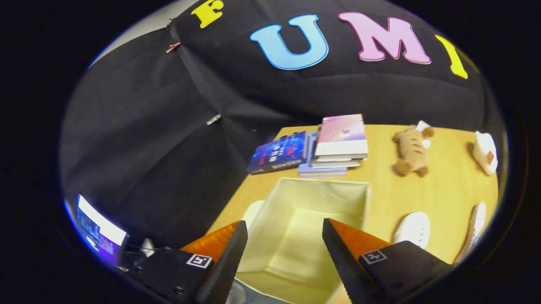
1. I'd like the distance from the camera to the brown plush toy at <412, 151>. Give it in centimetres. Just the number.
31.3
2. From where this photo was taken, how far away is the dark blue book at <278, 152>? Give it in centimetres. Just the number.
61.4
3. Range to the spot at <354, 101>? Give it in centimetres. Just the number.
58.6
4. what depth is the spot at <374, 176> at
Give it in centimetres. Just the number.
39.0
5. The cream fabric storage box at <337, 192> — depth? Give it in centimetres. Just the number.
28.3
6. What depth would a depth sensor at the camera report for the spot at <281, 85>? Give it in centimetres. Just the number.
69.9
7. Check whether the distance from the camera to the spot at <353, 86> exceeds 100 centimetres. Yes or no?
No
